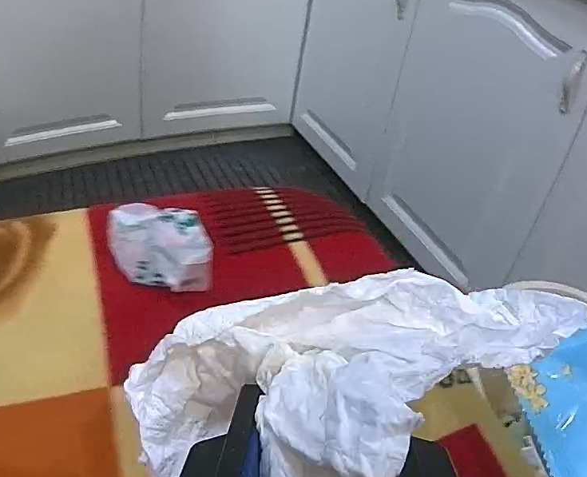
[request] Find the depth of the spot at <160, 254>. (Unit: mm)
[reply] About 269 mm from the camera.
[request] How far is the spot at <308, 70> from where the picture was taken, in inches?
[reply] The depth is 54.1 in.
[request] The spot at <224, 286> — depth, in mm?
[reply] It's roughly 290 mm from the lens.
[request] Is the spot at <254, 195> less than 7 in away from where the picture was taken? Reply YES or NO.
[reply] NO.
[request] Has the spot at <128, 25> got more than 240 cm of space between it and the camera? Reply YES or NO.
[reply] NO.
